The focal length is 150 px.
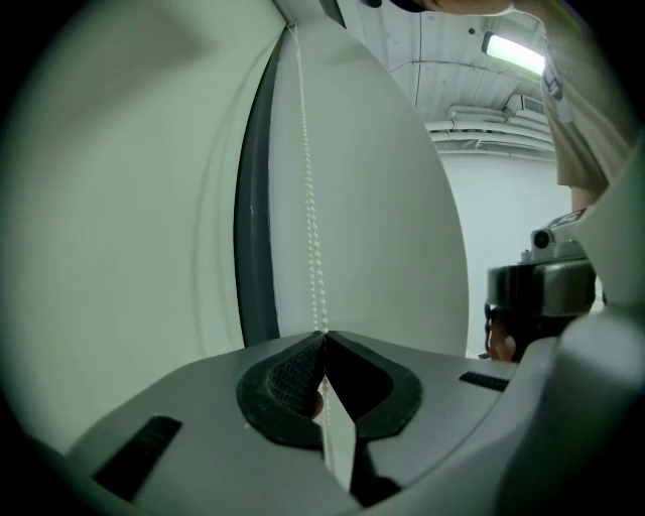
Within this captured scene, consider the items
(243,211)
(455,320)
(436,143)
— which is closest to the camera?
(455,320)

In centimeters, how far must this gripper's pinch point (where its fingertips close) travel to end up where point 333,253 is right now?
8.2

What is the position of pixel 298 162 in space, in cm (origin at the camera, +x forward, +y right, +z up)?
(19.3, -3.5, 13.4)

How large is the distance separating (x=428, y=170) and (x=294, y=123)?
0.711ft

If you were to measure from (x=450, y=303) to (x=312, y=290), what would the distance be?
5.99 inches

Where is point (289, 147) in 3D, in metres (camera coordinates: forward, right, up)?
(0.200, -0.052, 0.168)

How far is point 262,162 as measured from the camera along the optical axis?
0.642 ft

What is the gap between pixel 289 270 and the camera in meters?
0.187

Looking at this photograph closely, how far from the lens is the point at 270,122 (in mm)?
217

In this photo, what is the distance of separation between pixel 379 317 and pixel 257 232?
0.174m

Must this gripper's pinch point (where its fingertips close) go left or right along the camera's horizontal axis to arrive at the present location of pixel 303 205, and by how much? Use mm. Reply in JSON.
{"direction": "left", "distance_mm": 33}

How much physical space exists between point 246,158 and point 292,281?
18.8 cm

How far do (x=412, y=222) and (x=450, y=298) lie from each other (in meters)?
0.092

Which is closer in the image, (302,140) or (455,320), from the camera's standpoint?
(455,320)

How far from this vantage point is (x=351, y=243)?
0.166m

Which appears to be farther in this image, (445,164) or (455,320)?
(445,164)

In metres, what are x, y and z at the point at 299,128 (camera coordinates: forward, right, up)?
(0.197, -0.038, 0.204)

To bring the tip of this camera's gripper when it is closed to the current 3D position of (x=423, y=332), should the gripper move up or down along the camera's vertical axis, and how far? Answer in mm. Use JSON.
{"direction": "down", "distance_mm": 30}

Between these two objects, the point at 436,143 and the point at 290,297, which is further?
the point at 436,143

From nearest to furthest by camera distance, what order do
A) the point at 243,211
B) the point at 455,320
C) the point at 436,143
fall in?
the point at 455,320
the point at 243,211
the point at 436,143

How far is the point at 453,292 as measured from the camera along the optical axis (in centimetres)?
13.0

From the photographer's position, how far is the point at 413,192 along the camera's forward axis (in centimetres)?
14.6

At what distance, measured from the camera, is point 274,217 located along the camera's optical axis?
19.9 cm

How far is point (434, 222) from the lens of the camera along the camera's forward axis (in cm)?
13.9

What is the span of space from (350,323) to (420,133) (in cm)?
24.9

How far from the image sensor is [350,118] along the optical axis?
0.170m

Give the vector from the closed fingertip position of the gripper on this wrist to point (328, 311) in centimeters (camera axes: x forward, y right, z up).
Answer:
(5.7, -0.3, -0.8)
